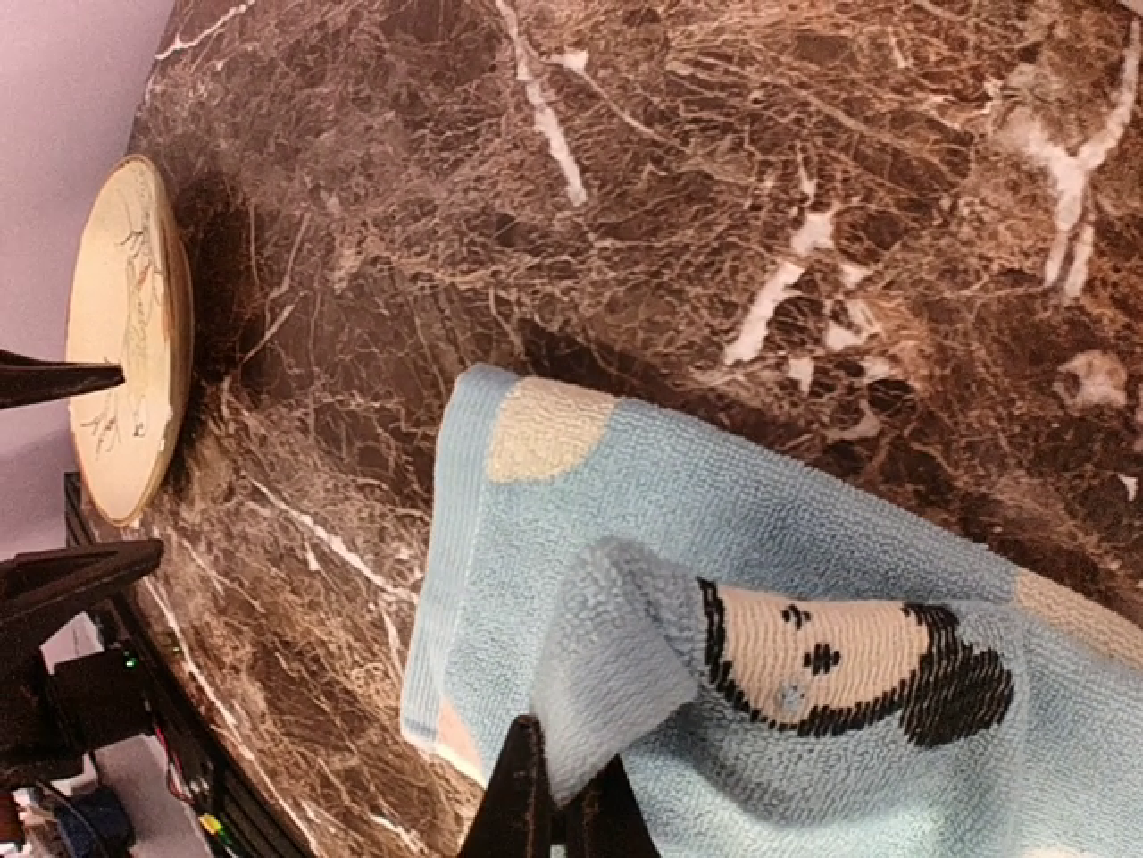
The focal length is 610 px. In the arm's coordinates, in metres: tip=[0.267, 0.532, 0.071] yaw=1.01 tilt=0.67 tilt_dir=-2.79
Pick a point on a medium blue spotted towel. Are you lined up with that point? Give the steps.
Medium blue spotted towel: pixel (818, 678)
Spot straight below the gripper: (677, 636)
Offset right in the picture ≈ 0.039 m
Offset up in the picture ≈ 0.010 m, after correcting for the viewing angle (in raw pixels, the point is below the landing spot)
Picture right, in the arm's axes = (cos(yaw), sin(yaw)) = (cos(1.01), sin(1.01)) = (0.532, 0.847)
Picture up, in the arm's axes = (-sin(yaw), cos(yaw)) = (-0.847, 0.532)
Move = offset right × picture right + offset up × picture up = 0.039 × (0.532, 0.847) + 0.010 × (-0.847, 0.532) = (0.012, 0.038) m
Goal = tip + move = (0.267, 0.532) + (0.012, 0.038) = (0.279, 0.570) m
Length of the move = √(0.012² + 0.038²) = 0.040 m
Lined up (within 0.02 m)? 0.040 ≥ 0.02, so no
